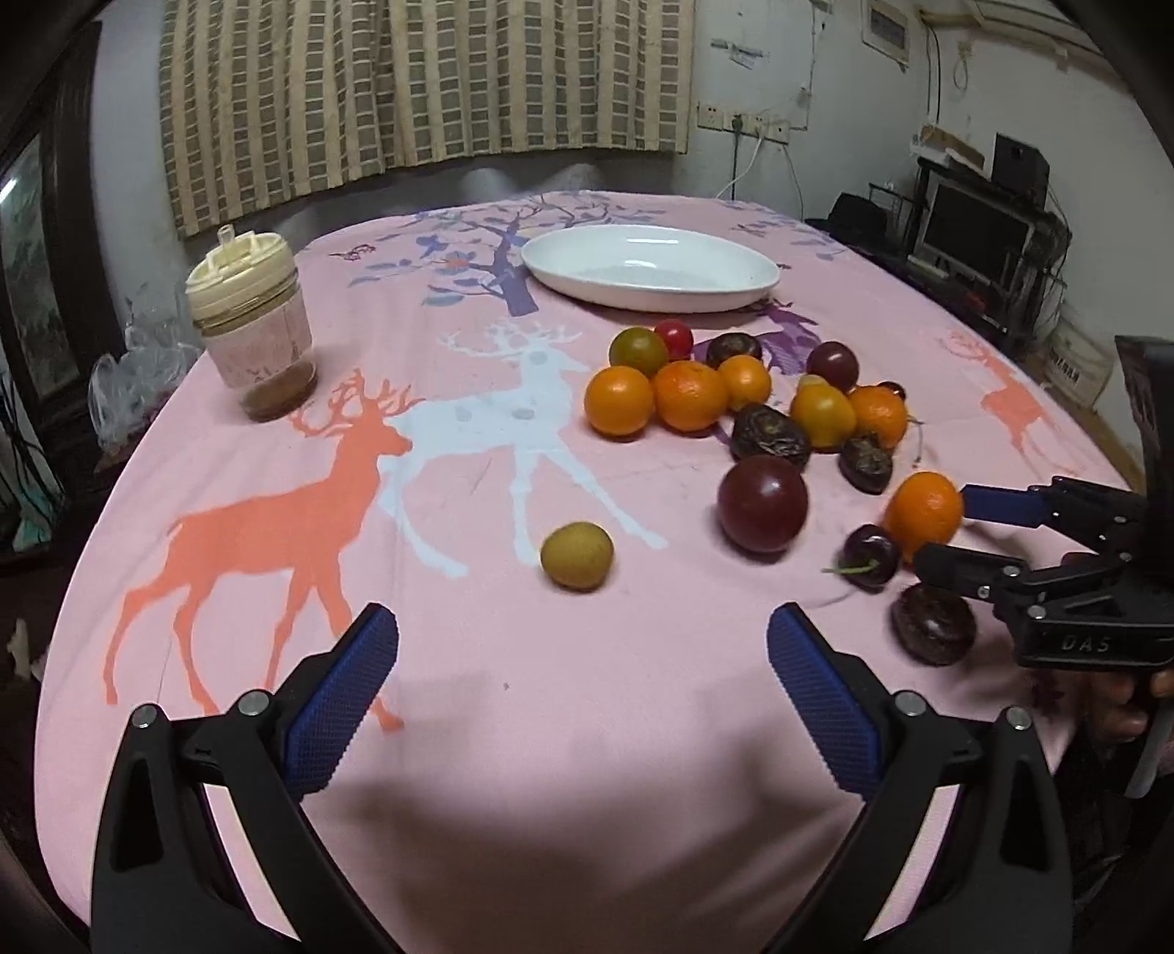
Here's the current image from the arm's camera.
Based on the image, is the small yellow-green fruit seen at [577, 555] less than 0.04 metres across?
Yes
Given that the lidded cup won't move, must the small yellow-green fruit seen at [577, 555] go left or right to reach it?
Left
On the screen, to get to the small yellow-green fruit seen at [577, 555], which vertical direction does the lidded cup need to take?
Down
